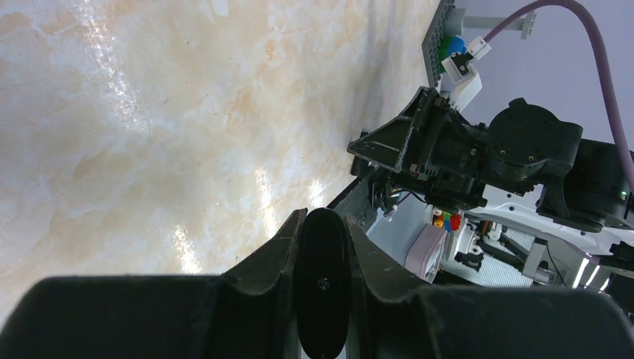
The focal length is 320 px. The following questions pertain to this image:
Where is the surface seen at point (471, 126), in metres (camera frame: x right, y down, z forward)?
(0.171, -0.061, 0.370)

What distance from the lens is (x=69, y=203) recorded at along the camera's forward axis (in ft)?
0.565

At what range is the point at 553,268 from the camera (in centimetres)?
91.4

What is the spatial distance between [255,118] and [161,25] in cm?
10.0

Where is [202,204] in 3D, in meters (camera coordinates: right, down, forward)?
(-0.092, 0.019, 0.250)

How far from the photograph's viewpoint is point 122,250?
20.5 cm

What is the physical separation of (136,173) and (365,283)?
0.177 metres

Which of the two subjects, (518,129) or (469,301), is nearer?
(469,301)

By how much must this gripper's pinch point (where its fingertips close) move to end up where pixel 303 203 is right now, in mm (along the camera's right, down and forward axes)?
(-21, 9, 224)

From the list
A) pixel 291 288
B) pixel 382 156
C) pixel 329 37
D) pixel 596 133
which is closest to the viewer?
pixel 291 288

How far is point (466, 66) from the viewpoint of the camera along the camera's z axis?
0.372 metres

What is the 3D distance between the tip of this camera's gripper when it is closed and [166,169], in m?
0.126

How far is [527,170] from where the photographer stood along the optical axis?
280mm

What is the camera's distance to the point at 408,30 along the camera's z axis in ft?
1.563

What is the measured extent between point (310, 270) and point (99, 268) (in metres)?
0.166

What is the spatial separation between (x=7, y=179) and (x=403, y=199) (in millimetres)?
617

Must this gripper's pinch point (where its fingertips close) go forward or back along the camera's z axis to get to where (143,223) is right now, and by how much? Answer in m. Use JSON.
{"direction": "forward", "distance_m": 0.063}

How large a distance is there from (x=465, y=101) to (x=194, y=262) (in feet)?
1.165

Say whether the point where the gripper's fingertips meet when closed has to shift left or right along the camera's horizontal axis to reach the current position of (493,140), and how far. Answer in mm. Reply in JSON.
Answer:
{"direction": "right", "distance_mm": 151}

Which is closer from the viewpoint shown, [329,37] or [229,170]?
[229,170]

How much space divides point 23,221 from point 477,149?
1.238 feet

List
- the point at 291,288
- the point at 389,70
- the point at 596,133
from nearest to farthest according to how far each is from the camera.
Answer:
the point at 291,288
the point at 389,70
the point at 596,133

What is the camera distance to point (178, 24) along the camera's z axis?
0.632 feet

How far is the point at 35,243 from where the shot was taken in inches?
6.48

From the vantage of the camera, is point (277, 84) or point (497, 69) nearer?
point (277, 84)

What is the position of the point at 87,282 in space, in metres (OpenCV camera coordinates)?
(-0.026, 0.011, 0.035)

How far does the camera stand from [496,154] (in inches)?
10.97
